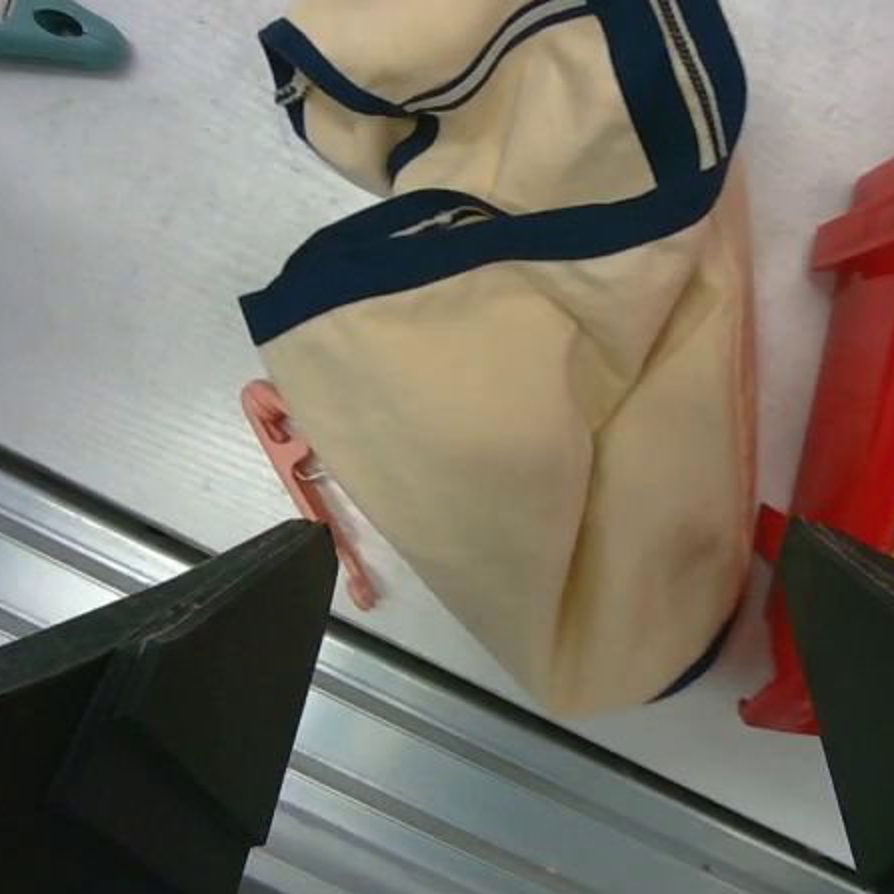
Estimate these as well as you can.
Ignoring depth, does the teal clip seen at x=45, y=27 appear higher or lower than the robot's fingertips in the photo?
higher
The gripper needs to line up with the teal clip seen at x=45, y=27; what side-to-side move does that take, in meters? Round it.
left: 0.15
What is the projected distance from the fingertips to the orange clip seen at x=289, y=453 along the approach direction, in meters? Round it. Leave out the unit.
0.07
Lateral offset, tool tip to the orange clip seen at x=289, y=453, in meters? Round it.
left: 0.08
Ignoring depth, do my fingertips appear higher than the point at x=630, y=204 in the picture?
no
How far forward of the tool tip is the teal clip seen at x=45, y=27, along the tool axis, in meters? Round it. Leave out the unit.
0.16
